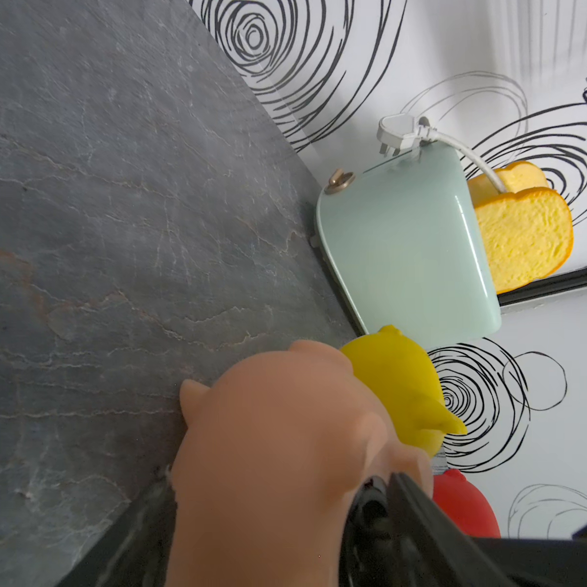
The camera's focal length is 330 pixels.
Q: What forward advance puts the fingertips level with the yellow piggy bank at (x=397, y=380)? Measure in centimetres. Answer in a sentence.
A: Depth-wise, along the approach, the yellow piggy bank at (x=397, y=380) lies in front of the fingers by 14.7 centimetres.
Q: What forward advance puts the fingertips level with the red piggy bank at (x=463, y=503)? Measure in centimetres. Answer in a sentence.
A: Depth-wise, along the approach, the red piggy bank at (x=463, y=503) lies in front of the fingers by 16.7 centimetres.
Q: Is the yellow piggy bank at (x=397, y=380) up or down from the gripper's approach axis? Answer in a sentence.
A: To aim directly at the yellow piggy bank at (x=397, y=380), the end effector must shift, in its own frame, down.
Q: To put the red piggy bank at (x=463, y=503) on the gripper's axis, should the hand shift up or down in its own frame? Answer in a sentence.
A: In the end effector's frame, pointing straight at the red piggy bank at (x=463, y=503) requires the gripper to move down.
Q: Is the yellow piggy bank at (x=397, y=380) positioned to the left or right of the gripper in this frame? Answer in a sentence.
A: To bring the tool in line with the yellow piggy bank at (x=397, y=380), nudge it right.
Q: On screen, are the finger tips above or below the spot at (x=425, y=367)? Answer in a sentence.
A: In the photo, the finger tips are below the spot at (x=425, y=367).
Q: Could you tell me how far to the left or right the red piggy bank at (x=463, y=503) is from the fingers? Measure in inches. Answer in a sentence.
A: The horizontal offset in the image from the tool tip to the red piggy bank at (x=463, y=503) is 8.1 inches to the right.
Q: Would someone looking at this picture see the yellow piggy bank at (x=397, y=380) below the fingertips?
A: No.
